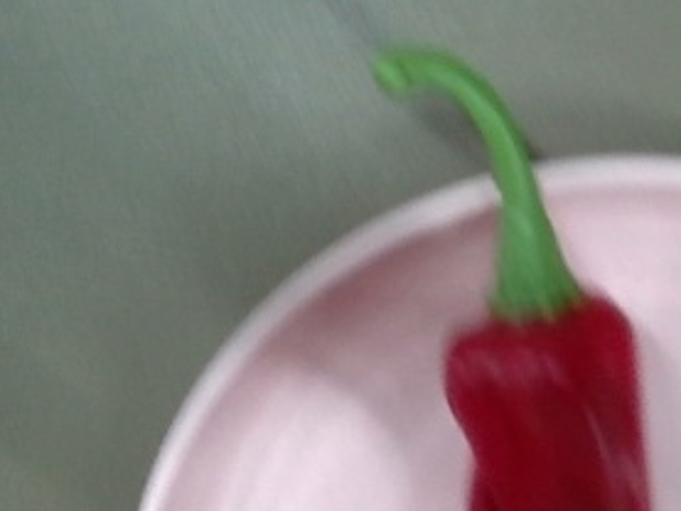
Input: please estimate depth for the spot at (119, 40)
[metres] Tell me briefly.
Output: From where the picture was taken, the spot at (119, 40) is about 0.209 metres away.
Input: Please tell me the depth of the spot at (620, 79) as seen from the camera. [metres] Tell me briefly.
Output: The estimated depth of the spot at (620, 79) from the camera is 0.194 metres.
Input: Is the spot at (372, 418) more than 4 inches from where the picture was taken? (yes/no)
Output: yes
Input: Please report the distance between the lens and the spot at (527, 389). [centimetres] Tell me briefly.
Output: Along the camera's viewing axis, the spot at (527, 389) is 15.9 centimetres out.
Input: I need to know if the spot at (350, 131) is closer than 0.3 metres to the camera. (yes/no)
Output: yes
